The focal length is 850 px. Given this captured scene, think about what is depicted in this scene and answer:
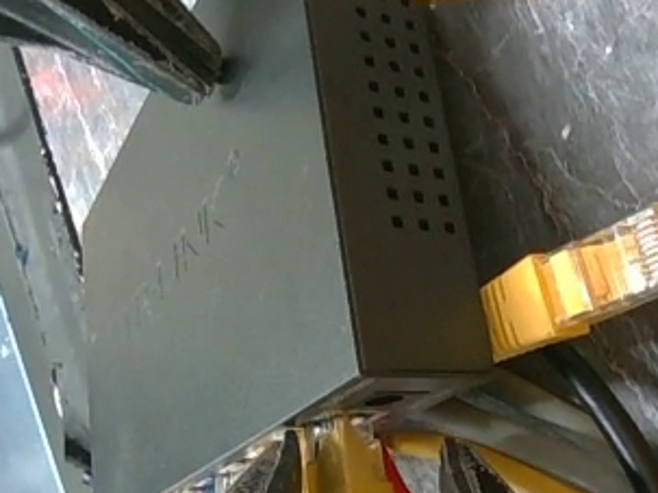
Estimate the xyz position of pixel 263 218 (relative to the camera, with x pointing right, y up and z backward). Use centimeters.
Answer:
(-1.1, 0.5, -15.2)

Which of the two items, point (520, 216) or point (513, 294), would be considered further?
point (520, 216)

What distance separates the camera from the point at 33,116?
14.42 inches

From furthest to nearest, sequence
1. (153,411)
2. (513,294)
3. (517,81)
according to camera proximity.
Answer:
(153,411), (517,81), (513,294)

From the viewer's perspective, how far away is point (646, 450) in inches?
5.05

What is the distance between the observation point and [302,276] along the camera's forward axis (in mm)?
138

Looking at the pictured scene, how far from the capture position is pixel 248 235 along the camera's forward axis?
0.517 feet

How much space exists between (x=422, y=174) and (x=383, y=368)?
0.036 metres

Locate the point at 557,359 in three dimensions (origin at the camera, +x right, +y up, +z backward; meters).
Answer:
(0.039, -0.019, -0.142)

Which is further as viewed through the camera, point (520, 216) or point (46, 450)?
point (46, 450)

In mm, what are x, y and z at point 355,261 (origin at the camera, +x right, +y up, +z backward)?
(4, -2, -128)

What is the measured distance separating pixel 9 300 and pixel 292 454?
349mm

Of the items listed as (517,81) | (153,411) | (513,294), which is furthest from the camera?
(153,411)

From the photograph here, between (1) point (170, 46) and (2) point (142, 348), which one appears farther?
(2) point (142, 348)

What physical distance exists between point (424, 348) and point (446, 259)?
1.7 centimetres

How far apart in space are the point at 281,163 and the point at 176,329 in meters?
0.059

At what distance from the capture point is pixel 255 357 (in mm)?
153

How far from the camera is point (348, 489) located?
0.134m

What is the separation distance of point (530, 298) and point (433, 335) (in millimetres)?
16

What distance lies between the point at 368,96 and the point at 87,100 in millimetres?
200

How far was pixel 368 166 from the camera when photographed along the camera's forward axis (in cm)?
13.7

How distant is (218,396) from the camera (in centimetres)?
16.7

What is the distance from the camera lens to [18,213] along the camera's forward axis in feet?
1.326
